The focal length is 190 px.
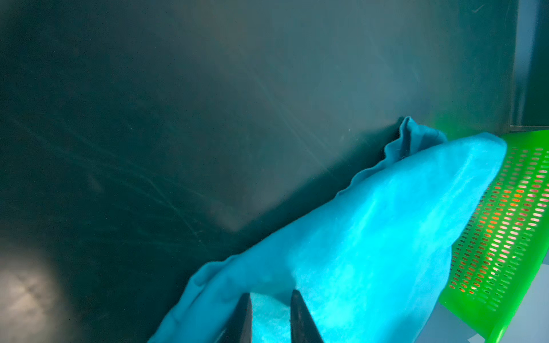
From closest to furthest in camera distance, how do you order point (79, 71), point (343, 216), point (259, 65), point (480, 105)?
point (79, 71)
point (259, 65)
point (343, 216)
point (480, 105)

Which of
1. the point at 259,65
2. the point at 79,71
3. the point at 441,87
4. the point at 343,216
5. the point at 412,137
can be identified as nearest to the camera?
the point at 79,71

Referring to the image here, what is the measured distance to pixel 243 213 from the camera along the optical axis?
8.9 centimetres

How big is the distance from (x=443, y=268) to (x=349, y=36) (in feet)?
0.66

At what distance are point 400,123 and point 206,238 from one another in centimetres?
15.4

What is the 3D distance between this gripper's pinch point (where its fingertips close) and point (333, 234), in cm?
4.1

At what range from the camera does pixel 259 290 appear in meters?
0.09

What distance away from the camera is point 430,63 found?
0.486 feet

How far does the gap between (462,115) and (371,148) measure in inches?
7.07

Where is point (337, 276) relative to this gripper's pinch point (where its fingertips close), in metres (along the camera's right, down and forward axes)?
(0.037, 0.000, 0.011)

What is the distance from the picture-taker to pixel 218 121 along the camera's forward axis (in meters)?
0.07

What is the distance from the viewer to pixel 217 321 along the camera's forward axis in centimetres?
7.6

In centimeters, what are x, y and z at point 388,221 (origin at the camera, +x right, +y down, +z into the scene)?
(7.1, 2.5, 11.8)

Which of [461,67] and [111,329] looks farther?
[461,67]

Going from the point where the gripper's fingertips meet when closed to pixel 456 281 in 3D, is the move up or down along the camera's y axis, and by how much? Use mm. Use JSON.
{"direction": "down", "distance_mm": 117}

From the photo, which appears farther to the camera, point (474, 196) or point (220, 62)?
point (474, 196)

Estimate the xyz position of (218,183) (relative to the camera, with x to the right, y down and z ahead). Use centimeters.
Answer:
(-2.2, 0.3, 7.8)

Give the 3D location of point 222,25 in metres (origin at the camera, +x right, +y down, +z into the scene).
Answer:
(-0.017, -0.048, 0.065)

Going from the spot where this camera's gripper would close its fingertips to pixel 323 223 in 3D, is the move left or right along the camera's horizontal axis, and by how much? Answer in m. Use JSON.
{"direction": "right", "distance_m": 0.027}

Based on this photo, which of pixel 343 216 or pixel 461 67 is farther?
pixel 461 67

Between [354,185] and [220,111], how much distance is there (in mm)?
92

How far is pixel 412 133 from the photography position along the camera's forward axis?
143 millimetres

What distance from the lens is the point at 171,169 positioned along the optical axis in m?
0.07

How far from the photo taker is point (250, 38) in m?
0.07

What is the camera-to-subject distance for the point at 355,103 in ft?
0.37

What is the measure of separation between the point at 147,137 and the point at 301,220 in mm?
75
